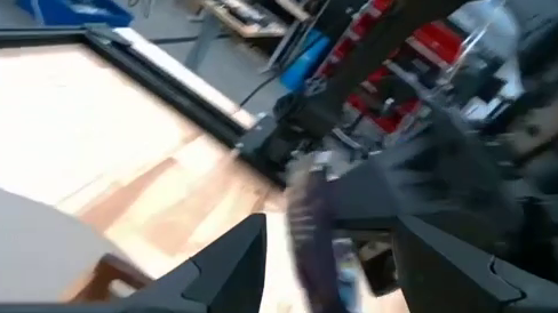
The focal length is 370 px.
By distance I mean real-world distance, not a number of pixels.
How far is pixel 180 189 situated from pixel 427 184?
365 mm

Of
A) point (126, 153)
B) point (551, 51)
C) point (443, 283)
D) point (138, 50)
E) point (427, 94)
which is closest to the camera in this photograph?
point (443, 283)

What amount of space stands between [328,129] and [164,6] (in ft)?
11.575

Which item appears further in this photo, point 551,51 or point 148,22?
point 148,22

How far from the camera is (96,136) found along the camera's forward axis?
45.9 centimetres

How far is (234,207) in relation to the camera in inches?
19.83

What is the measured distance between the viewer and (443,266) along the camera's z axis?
0.073 meters

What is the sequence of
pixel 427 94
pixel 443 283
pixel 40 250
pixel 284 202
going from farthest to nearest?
pixel 427 94
pixel 284 202
pixel 40 250
pixel 443 283

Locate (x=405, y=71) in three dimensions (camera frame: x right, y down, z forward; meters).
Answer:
(1.304, -0.877, 3.774)

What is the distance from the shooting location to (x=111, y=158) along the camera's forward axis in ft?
1.453

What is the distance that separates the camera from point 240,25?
177.4 centimetres

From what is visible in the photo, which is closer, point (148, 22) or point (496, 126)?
point (496, 126)

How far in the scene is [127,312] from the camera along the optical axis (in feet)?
0.119

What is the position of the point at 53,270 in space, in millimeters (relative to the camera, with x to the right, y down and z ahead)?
(-179, 91, 299)

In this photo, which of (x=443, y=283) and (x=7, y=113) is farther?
(x=7, y=113)

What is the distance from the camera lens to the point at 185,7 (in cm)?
376.1

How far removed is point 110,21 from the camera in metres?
2.527

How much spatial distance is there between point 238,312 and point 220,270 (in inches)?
0.40

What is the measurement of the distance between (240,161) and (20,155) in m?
0.304

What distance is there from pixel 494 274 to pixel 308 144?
547 millimetres

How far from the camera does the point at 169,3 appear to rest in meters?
3.752

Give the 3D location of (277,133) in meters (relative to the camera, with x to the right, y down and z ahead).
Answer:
(-0.002, -0.037, 0.595)

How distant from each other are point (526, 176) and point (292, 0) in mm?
4411
